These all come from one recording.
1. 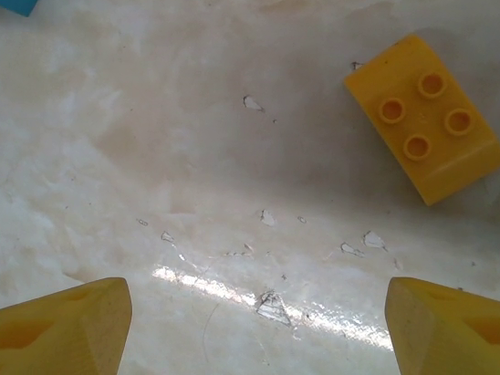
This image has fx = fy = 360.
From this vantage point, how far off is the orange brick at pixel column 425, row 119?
5.1 inches

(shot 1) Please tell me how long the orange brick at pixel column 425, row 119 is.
2.4 inches

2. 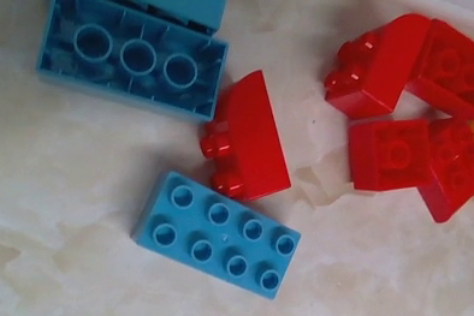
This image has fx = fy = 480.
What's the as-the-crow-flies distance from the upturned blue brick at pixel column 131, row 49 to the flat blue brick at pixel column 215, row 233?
3.0 inches

